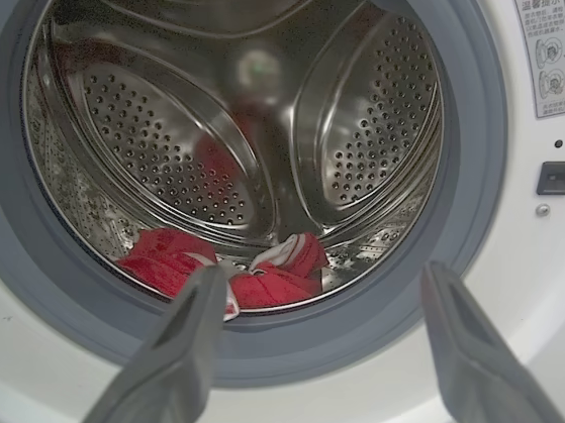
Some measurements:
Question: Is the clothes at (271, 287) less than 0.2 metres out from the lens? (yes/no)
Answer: no

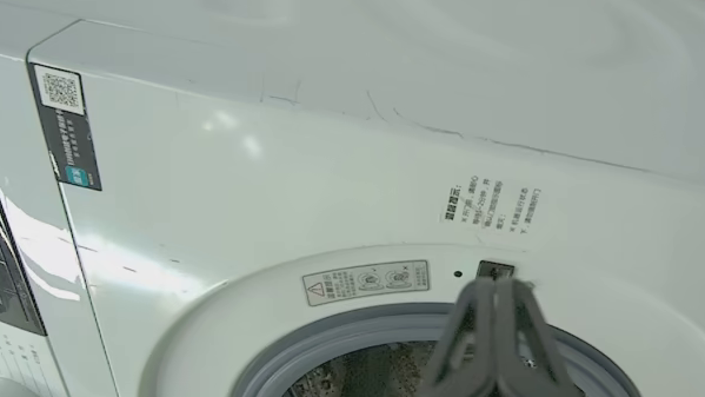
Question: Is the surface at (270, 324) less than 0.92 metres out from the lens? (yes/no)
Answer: yes

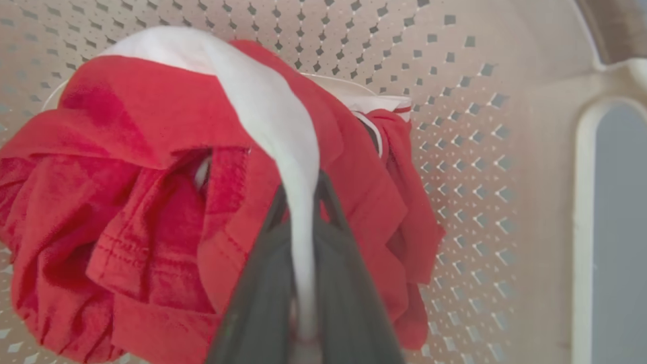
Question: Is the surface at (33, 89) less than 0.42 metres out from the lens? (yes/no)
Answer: yes

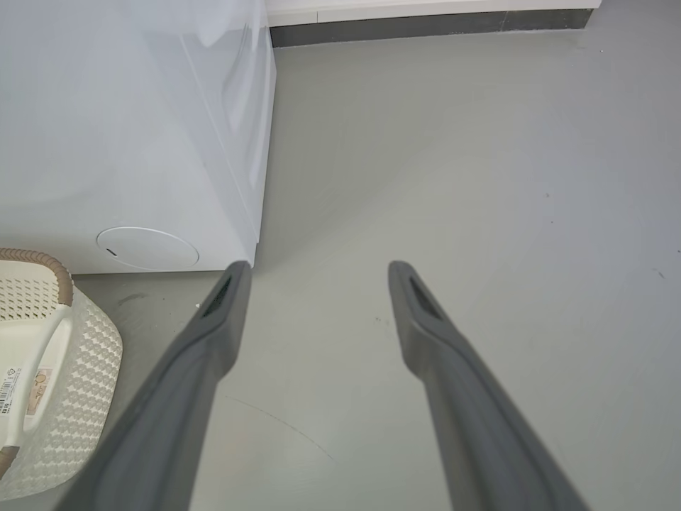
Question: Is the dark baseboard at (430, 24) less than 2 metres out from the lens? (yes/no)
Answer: yes

